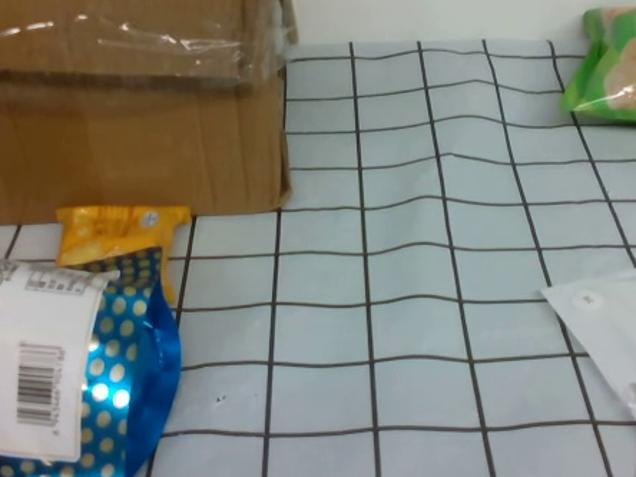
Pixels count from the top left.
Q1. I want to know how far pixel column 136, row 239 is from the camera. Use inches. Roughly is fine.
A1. 18in

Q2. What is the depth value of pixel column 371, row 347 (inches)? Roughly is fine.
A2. 17in

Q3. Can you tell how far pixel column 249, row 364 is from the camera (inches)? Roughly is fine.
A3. 16in

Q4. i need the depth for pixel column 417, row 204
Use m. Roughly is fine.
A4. 0.51m

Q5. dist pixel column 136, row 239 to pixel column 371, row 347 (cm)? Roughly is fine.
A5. 13cm

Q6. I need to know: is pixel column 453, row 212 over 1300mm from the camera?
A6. no

